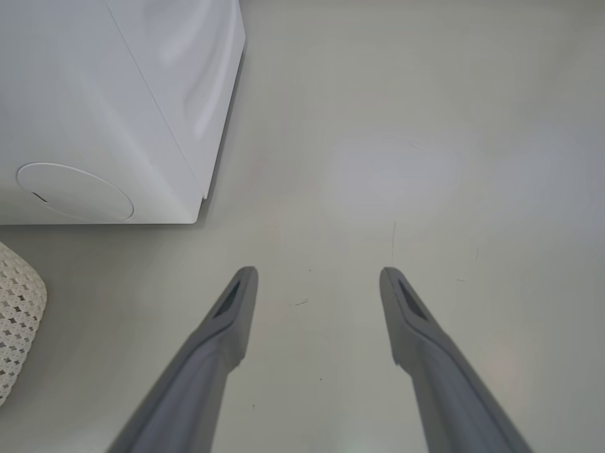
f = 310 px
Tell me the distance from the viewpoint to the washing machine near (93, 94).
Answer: Around 8.1 in
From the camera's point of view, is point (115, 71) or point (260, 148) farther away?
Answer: Point (260, 148)
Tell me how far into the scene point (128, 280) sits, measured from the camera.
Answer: Around 13.9 in
